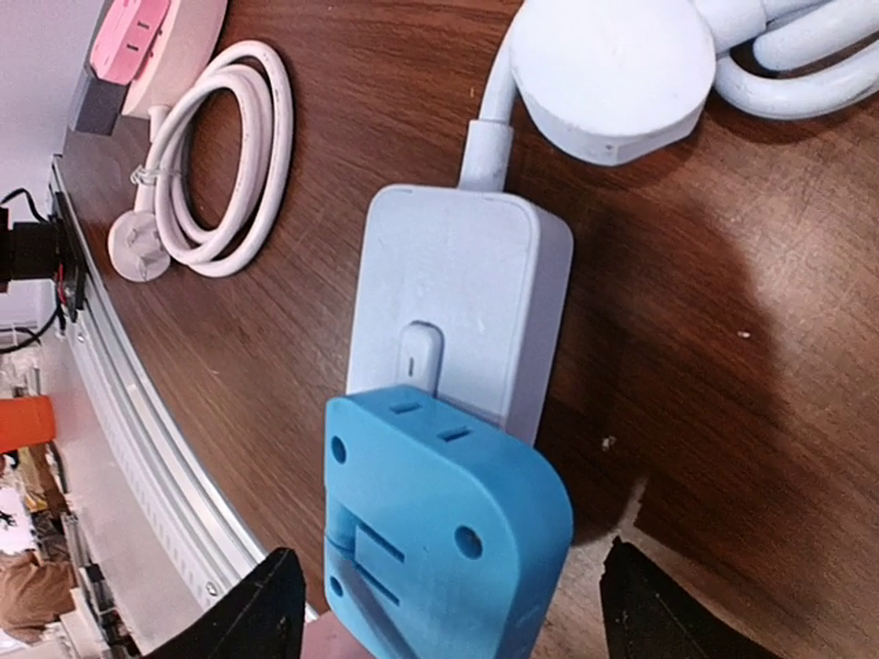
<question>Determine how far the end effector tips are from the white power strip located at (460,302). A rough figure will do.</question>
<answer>approx. 2 inches</answer>
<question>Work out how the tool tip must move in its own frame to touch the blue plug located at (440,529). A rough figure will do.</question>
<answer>0 inches to the left / 1 inch up / 0 inches back</answer>
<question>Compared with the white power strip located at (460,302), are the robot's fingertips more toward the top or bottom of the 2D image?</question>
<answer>bottom</answer>
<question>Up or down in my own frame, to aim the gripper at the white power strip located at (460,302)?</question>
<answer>up</answer>
